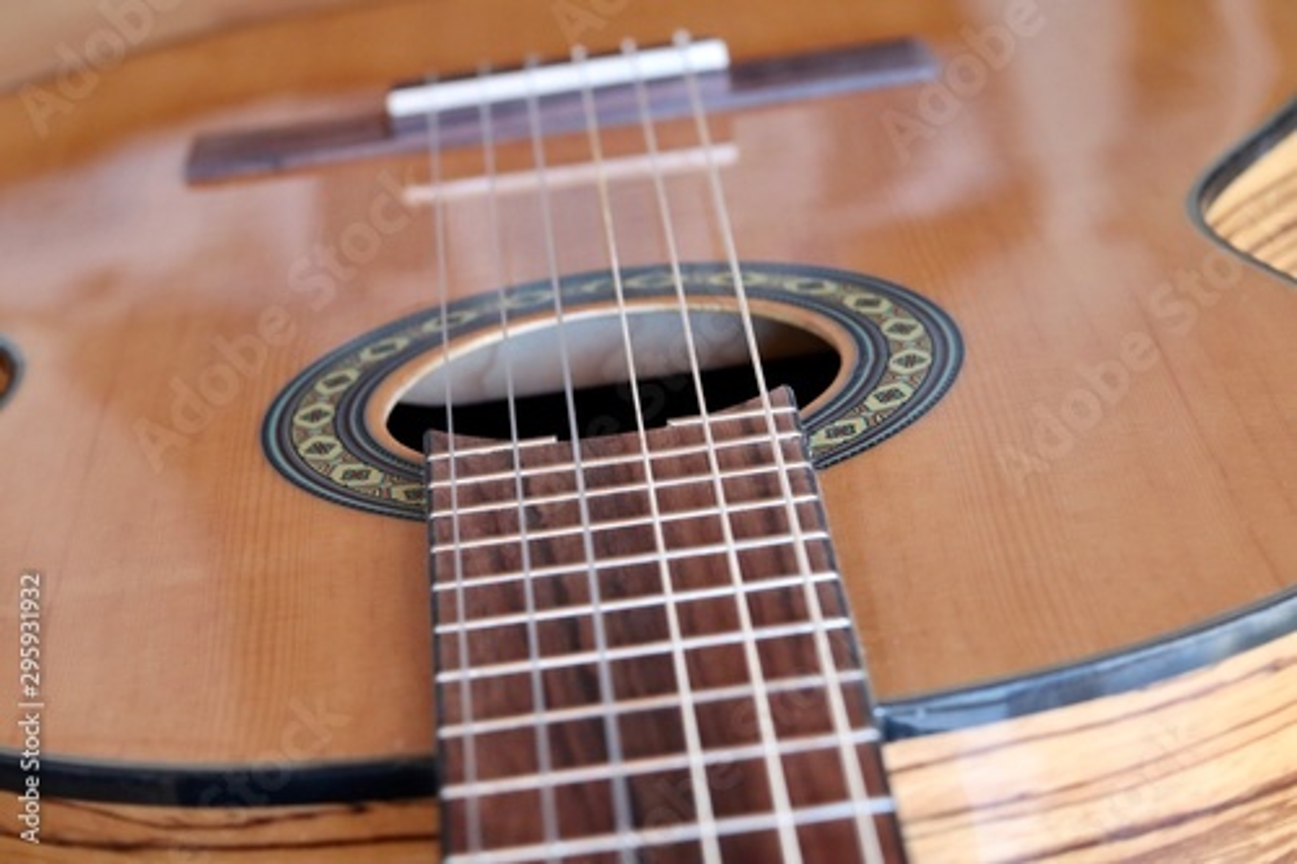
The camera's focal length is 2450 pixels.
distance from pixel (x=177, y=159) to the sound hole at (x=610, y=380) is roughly one hundred seventy-five millimetres
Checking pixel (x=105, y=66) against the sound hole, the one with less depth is the sound hole.
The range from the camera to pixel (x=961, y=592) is four hundred eight millimetres.
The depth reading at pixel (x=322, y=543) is four hundred forty-eight millimetres.
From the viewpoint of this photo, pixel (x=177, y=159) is six hundred forty-eight millimetres away.
